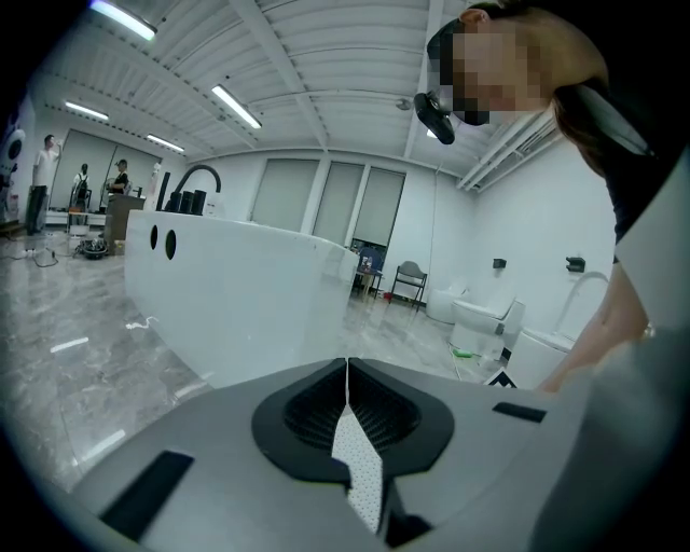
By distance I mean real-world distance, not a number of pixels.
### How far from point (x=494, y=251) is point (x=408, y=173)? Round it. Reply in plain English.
It comes to 2.2 m.

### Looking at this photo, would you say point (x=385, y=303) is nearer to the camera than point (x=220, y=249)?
Nope.

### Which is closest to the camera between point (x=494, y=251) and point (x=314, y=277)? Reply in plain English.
Point (x=314, y=277) is in front.

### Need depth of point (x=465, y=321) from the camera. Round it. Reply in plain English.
Somewhere near 1.3 m.

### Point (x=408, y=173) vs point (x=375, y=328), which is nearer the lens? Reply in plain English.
Point (x=375, y=328) is the nearer one.

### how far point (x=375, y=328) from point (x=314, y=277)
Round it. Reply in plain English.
Roughly 1.3 m in a straight line.

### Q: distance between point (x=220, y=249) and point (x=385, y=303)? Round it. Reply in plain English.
Close to 2.4 m.

